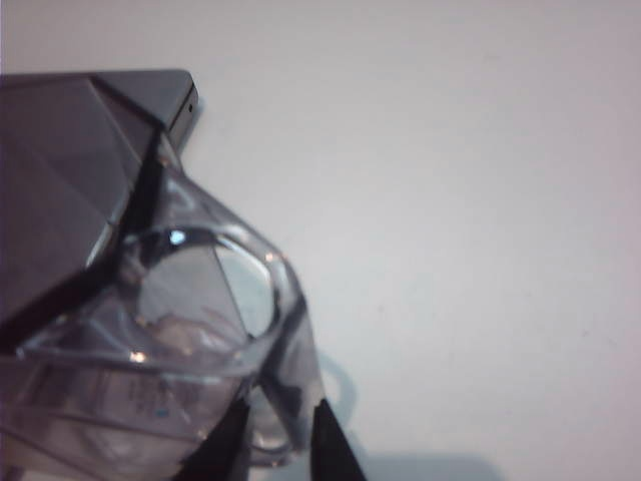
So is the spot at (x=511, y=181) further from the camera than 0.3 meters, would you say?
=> No.
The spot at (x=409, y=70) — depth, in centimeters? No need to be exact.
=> About 27 centimeters.
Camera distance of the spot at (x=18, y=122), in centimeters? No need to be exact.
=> About 24 centimeters.
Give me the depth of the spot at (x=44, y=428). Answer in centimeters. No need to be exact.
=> About 16 centimeters.
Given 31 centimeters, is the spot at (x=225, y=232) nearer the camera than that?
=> Yes.
